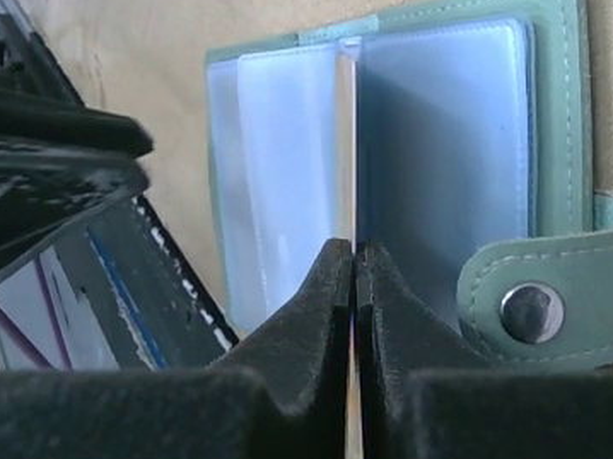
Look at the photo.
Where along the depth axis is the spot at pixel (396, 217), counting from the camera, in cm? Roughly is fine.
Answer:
16 cm
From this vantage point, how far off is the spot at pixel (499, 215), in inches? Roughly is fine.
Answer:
5 in
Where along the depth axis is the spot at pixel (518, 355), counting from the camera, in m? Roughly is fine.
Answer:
0.10 m
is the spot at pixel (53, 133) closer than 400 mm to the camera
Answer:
yes
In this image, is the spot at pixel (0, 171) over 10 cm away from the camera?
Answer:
yes
